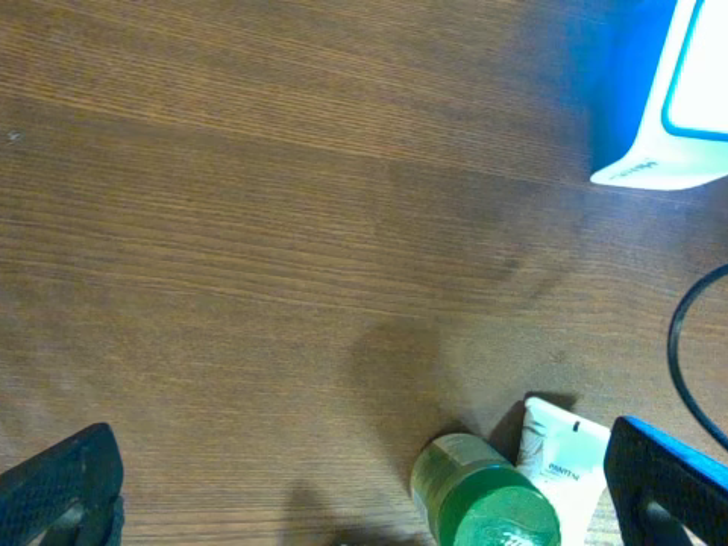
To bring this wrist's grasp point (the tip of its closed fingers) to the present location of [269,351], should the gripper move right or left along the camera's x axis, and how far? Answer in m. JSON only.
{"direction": "left", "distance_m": 0.063}

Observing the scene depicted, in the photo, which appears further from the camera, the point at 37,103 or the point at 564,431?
the point at 564,431

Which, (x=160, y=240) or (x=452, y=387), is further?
(x=452, y=387)

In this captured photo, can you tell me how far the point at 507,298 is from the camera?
0.357m

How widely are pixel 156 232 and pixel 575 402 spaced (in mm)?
322

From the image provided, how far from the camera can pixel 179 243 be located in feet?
1.032

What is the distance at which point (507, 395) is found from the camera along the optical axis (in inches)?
14.16

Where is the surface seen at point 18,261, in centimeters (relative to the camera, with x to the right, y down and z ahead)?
(-20.9, -0.7, 29.7)

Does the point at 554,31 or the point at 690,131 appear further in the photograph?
the point at 554,31

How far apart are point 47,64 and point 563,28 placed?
34.6cm

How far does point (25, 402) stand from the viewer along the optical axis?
0.301m

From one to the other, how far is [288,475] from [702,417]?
0.316 meters

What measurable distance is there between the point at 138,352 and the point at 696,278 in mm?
416

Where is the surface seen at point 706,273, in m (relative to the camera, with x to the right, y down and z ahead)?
(0.272, 0.001, 0.387)

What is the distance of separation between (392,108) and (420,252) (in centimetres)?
10.0

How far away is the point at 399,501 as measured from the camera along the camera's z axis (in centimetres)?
34.8

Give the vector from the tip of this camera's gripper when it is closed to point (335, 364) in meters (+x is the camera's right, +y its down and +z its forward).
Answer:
(-0.019, 0.029, 0.241)

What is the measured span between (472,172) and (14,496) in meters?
0.323

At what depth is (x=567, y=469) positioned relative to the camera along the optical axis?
34.4cm

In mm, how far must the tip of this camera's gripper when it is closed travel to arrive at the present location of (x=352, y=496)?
275

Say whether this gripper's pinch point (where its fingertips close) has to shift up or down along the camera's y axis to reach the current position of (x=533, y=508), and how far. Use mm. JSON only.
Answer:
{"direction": "down", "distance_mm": 99}

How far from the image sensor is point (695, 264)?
385mm

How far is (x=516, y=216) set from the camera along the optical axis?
355 millimetres

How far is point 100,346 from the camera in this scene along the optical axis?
1.010ft

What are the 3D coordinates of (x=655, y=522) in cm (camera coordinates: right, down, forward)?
(4.9, 4.2, 8.1)
